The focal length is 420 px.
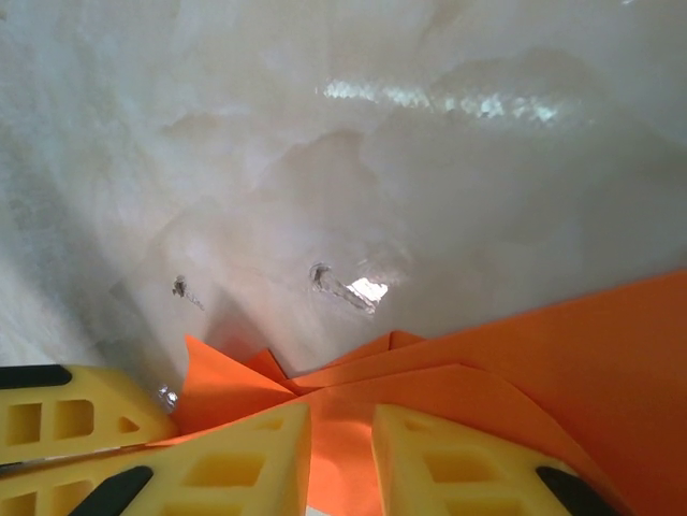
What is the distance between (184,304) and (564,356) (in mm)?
100

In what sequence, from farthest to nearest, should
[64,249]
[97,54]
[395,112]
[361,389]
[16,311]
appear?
[16,311], [64,249], [97,54], [361,389], [395,112]

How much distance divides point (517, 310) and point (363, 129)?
40mm

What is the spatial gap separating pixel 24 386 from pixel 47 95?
8.9cm

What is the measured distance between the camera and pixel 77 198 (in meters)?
0.141

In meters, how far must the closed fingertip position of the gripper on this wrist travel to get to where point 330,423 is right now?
0.007

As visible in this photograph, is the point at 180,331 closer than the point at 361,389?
No

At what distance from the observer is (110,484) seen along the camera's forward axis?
6.0 centimetres

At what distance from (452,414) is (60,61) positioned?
0.463 ft

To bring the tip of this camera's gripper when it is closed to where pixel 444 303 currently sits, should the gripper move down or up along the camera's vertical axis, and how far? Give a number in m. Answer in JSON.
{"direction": "up", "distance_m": 0.028}

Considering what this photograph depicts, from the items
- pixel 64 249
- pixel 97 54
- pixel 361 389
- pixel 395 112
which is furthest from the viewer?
pixel 64 249

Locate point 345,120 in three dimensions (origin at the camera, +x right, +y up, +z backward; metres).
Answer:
(0.000, 0.025, -0.074)

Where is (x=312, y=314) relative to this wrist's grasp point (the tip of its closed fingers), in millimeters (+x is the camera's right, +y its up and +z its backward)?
(-8, 24, -1)

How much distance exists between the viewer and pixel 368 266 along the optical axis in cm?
8.1

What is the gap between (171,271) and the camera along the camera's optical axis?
122 mm

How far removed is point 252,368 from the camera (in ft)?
0.370

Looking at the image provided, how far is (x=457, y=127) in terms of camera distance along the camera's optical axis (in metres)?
0.064

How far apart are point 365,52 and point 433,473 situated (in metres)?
0.070

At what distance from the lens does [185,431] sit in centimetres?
14.0

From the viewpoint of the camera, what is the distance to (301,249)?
0.295 feet

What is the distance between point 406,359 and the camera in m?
0.082

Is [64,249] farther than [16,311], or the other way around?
[16,311]

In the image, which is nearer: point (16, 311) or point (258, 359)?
point (258, 359)

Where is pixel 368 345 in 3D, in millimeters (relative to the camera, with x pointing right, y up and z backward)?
(5, -17, -87)

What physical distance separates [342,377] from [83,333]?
138 millimetres

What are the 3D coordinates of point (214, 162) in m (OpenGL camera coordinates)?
(-0.030, 0.023, -0.097)

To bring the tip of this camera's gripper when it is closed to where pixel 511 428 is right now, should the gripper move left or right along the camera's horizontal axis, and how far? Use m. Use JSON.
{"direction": "right", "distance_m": 0.028}
